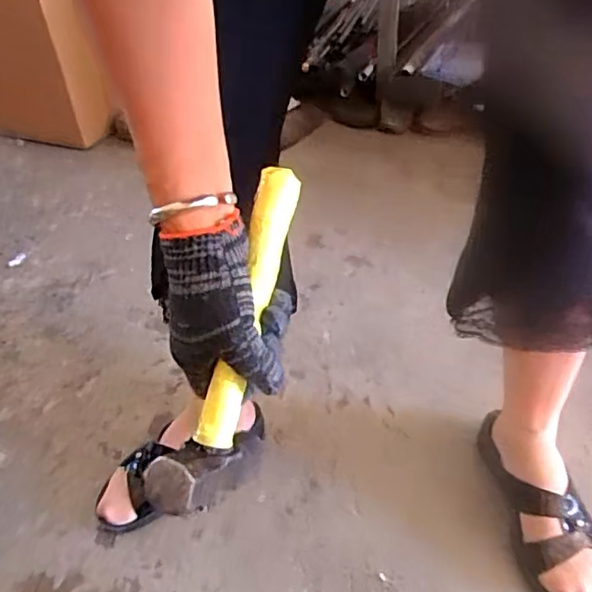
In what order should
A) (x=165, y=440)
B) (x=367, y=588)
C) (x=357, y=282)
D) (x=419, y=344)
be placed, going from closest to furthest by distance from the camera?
1. (x=367, y=588)
2. (x=165, y=440)
3. (x=419, y=344)
4. (x=357, y=282)

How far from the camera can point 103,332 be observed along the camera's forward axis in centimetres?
97.2

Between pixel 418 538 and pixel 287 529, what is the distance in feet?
0.517

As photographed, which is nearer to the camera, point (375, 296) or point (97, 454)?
point (97, 454)

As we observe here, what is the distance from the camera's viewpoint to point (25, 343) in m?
0.959

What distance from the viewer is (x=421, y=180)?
121.4cm

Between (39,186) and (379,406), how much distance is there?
102.9cm

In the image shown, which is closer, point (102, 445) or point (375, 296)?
point (102, 445)

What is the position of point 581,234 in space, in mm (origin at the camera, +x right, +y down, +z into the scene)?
(261, -56, 515)

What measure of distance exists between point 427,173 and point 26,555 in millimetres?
987

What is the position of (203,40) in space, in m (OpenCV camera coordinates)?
(-0.060, -0.166, 0.368)

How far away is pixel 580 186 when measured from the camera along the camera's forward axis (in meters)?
0.503

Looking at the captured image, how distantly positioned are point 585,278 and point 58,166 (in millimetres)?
1315

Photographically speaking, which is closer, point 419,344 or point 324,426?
point 324,426

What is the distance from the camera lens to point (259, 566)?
64.9cm

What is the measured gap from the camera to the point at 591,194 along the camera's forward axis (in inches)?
19.72

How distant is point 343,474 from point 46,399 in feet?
1.533

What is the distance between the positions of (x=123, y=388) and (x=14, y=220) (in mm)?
629

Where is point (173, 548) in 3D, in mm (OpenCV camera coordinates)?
(-144, 297, 664)

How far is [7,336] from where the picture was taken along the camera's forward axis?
97.6 centimetres

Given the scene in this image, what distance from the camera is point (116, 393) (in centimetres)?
86.1

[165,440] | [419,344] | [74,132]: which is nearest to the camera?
[165,440]

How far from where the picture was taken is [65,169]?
4.704 ft
